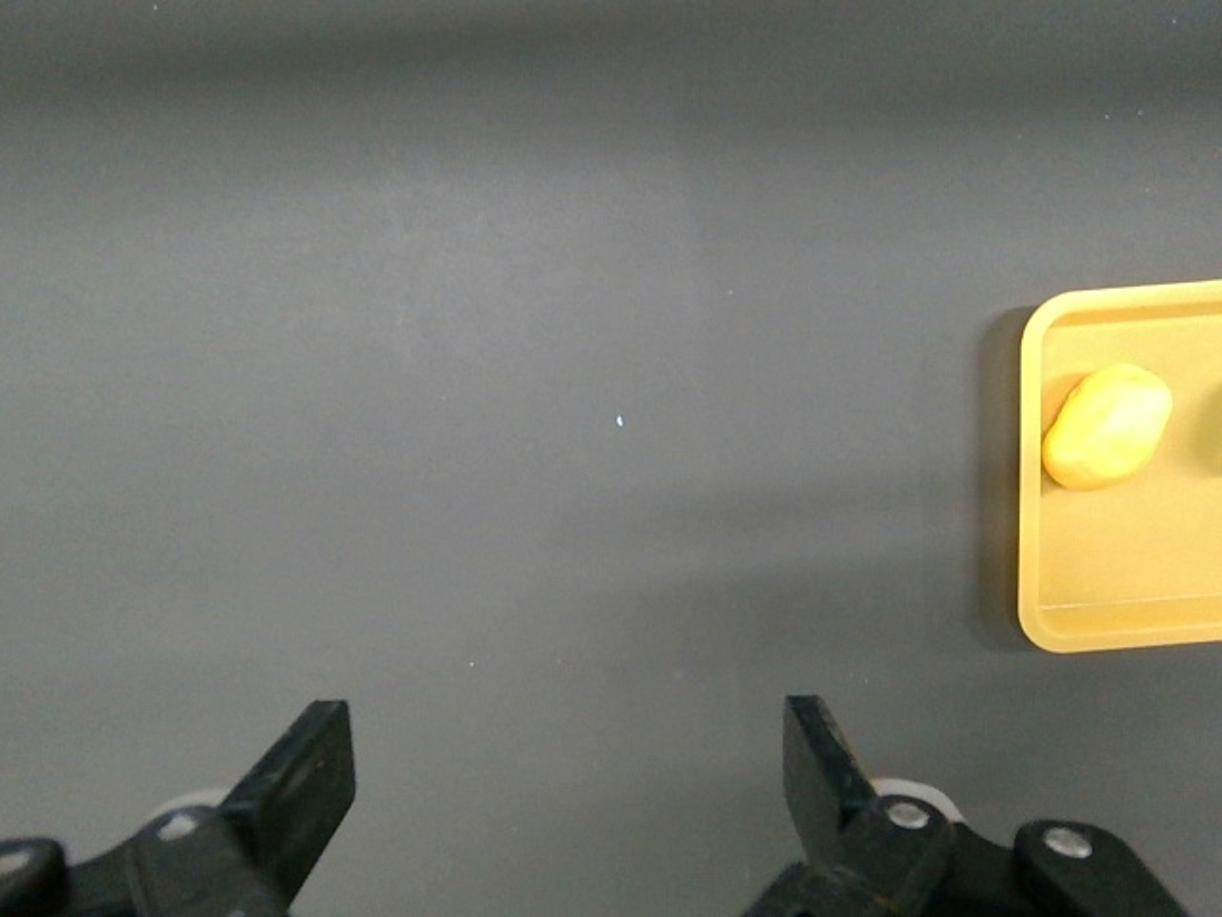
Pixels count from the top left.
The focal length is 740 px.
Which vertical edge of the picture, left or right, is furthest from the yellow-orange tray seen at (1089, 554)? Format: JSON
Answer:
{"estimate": "left"}
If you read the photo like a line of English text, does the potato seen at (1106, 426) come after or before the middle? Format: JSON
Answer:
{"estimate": "after"}
